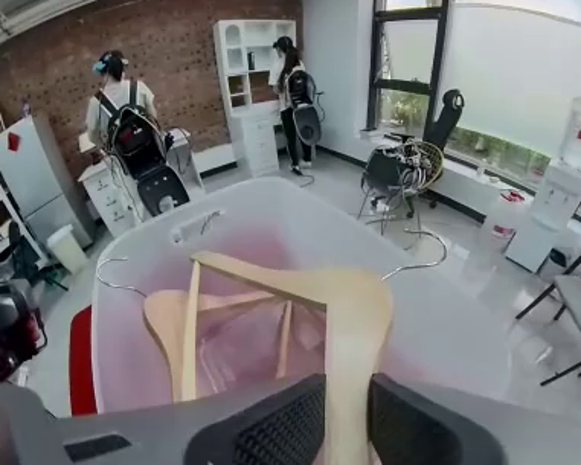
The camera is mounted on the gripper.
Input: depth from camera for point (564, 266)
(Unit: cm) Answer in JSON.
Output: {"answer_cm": 103}
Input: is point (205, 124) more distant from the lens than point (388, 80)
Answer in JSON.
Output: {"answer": true}
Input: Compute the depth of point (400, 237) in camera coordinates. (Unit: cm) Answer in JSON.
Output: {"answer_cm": 192}
